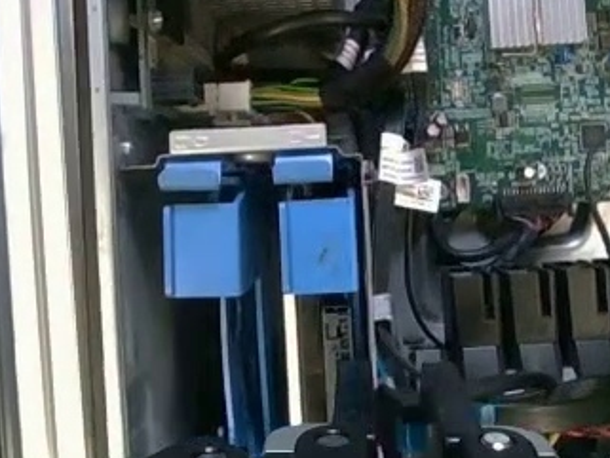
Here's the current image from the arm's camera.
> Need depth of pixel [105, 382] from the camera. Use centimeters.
Approximately 20.4 centimeters.
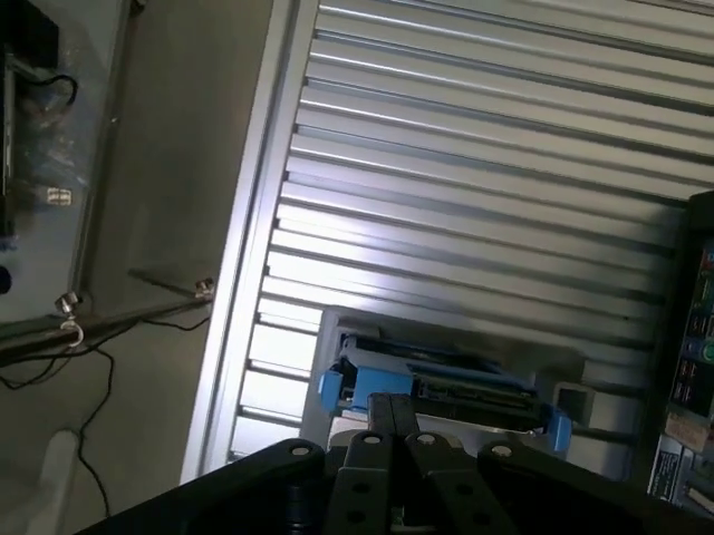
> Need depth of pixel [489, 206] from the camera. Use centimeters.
Approximately 35.8 centimeters.
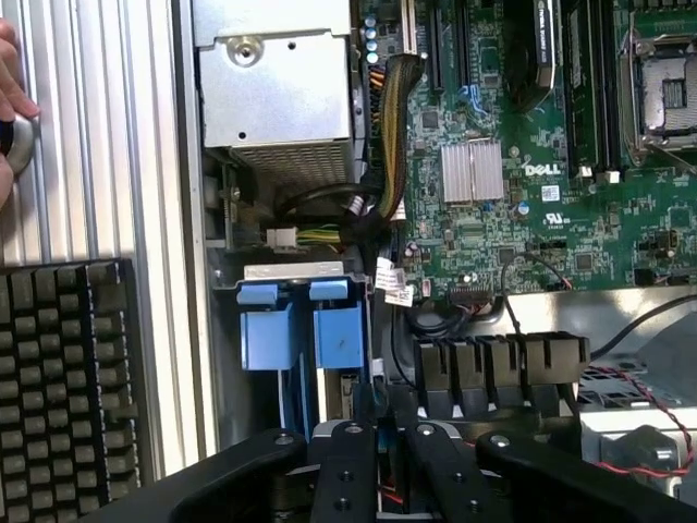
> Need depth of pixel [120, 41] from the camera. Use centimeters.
Approximately 35.7 centimeters.
